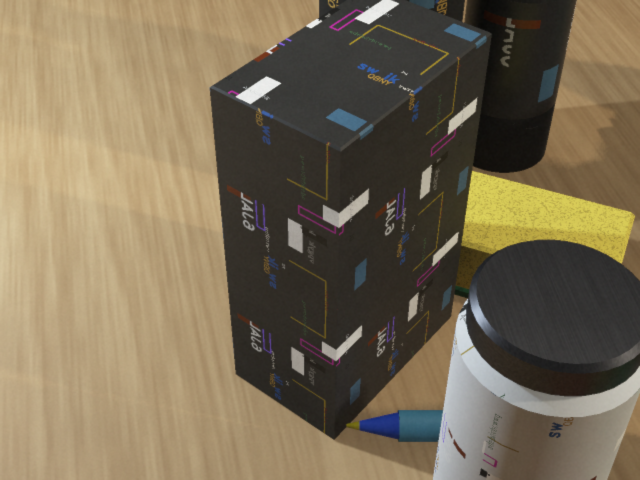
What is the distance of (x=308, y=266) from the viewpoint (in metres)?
0.373

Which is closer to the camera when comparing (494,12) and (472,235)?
(472,235)

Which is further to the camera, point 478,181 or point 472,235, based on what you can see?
point 478,181

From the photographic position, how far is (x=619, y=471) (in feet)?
1.398

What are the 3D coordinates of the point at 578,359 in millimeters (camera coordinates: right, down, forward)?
(76, 35, 281)

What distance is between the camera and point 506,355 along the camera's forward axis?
28.6cm

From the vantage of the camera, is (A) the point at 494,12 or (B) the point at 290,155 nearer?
(B) the point at 290,155

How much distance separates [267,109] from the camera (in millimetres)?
339

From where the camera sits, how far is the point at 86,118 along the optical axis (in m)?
0.620

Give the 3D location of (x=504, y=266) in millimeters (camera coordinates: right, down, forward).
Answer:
(60, 9, 309)

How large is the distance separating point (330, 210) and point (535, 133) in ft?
0.851

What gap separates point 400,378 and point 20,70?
0.367 metres

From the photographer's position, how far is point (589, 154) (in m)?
0.594

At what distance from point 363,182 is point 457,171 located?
80 mm

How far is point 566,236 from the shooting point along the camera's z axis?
482 mm

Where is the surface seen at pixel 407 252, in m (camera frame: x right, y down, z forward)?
(0.038, 0.005, 0.408)

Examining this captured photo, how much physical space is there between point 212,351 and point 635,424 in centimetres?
20.6

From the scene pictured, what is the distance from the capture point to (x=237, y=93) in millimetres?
346

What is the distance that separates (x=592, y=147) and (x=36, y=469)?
38.1 cm

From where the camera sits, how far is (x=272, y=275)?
1.291 ft

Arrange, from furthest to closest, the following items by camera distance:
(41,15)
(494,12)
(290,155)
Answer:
(41,15) > (494,12) > (290,155)

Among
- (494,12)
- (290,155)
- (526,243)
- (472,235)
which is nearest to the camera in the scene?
(526,243)

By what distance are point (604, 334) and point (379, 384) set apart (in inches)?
7.03
